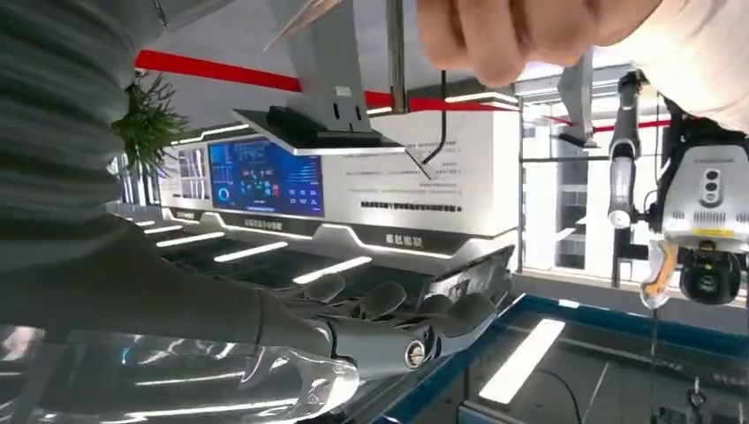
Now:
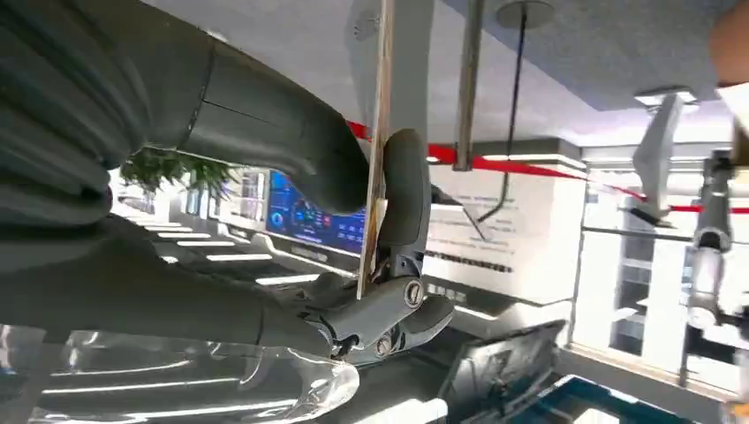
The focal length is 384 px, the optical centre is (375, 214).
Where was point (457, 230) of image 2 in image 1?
[407, 179]
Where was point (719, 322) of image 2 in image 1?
[634, 221]
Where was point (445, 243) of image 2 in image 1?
[397, 192]
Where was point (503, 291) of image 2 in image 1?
[456, 230]
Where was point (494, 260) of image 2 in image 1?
[444, 202]
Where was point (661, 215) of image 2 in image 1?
[586, 137]
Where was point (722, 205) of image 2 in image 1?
[631, 117]
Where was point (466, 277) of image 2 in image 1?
[421, 222]
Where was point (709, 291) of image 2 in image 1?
[625, 195]
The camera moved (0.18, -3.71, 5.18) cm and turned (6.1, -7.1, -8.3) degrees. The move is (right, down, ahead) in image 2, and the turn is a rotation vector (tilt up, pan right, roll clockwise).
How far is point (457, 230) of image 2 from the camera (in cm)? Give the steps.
Same point in image 1: (407, 179)
Lens distortion: small
Corrected for the turn = (407, 179) rotated by (-6.1, 7.1, 8.3) degrees = (457, 228)
Disparity in y = 228 - 230 = -2 px, too small to triangulate
Depth ~ 560.2 cm
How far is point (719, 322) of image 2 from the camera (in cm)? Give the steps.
Same point in image 1: (634, 221)
Lens distortion: small
Corrected for the turn = (634, 221) rotated by (-6.1, 7.1, 8.3) degrees = (707, 310)
Disparity in x = 707 - 719 = -12 px
Pixels from centre = 707 - 375 = 332 px
Depth = (focal length * move right - pixels from centre * move ahead) / disparity = (384 * 0.18 - 332 * 5.18) / (-12) = (69.12 - 1719.76) / (-12) = -1650.64 / (-12) = 137.6 cm
